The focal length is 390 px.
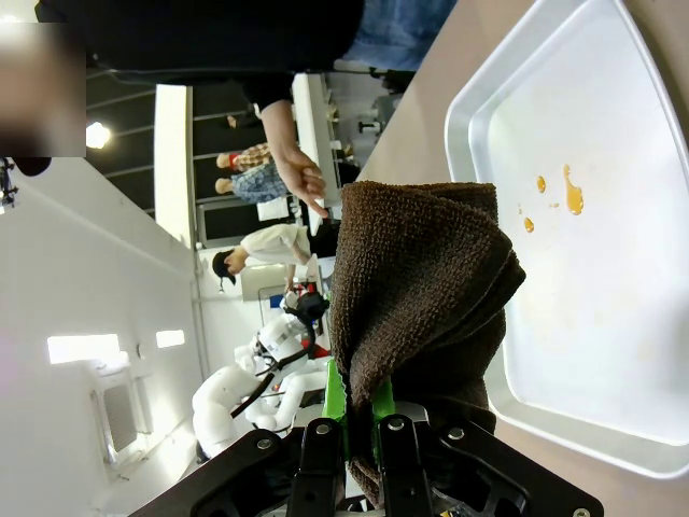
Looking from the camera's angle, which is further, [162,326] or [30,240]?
[162,326]

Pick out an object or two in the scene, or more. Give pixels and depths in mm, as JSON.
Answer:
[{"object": "cloth", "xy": [415, 281], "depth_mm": 113}]

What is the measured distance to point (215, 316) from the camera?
518.3 cm

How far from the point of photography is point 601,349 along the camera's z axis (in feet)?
0.88

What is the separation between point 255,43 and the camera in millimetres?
569

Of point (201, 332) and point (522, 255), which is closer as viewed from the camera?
point (522, 255)

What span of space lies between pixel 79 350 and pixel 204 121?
4030 millimetres

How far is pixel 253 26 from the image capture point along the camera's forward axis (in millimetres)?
542

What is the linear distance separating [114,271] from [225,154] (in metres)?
2.38

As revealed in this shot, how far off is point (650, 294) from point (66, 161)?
3223mm

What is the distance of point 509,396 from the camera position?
15.43 inches

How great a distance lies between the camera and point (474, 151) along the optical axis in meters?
0.43

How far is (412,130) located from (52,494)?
7.828ft

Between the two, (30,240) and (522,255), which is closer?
(522,255)

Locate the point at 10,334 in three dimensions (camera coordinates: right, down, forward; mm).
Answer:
(-1767, 359, 1509)

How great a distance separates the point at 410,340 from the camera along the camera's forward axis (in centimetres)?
10.8

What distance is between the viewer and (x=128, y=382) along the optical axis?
2856 millimetres

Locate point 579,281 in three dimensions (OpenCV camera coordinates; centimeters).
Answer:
(19.6, 1.3, 28.9)
